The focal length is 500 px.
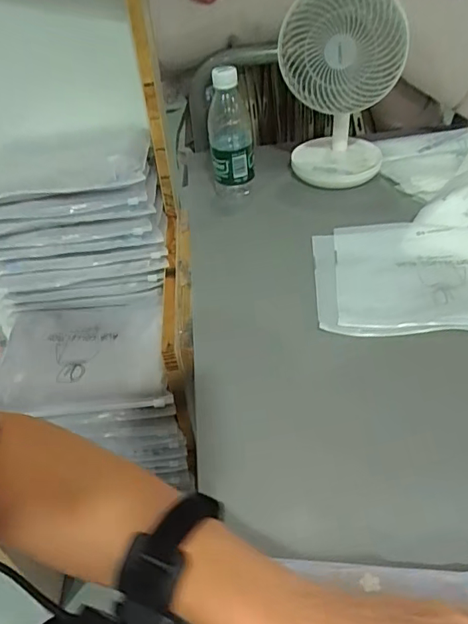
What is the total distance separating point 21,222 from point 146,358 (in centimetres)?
21.6

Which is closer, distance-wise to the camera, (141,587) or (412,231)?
(141,587)

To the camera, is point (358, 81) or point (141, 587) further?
point (358, 81)

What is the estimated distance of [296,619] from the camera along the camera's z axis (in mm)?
250

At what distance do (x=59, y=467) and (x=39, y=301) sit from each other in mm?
392

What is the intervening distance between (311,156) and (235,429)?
455mm

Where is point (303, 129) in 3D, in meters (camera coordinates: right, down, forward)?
(0.132, -0.346, 0.943)

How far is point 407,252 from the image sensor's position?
596 mm

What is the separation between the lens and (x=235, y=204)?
744mm

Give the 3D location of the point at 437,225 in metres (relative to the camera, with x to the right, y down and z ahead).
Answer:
(0.251, -0.107, 0.616)

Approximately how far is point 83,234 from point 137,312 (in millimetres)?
120

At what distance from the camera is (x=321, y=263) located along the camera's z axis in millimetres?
601

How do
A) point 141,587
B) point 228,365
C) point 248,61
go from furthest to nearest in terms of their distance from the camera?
point 248,61, point 228,365, point 141,587

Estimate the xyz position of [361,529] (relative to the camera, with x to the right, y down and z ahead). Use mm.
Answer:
(96, 164, 375)

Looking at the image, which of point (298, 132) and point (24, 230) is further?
point (298, 132)

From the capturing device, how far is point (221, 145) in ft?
2.36

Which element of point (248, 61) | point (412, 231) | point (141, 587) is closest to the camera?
point (141, 587)

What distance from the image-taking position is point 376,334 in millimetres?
519

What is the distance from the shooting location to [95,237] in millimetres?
603

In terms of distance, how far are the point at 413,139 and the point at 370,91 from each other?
0.572 feet

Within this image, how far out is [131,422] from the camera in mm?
570

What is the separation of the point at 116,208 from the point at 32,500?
368 mm

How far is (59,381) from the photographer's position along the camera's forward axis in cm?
56.4
